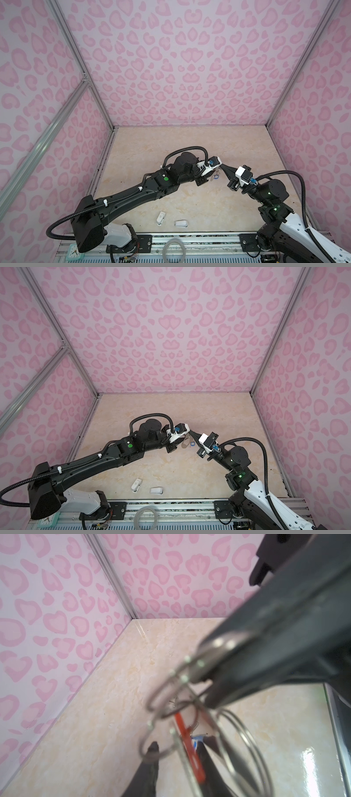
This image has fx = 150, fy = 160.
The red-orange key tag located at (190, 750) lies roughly 1 in from the fingertips.
